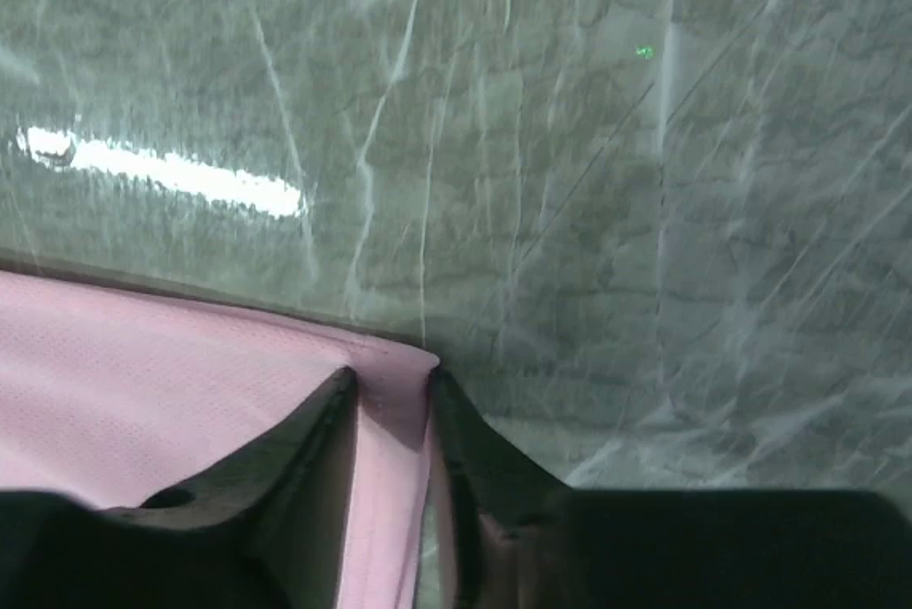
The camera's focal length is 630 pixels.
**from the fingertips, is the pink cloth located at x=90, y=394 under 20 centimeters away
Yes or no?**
yes

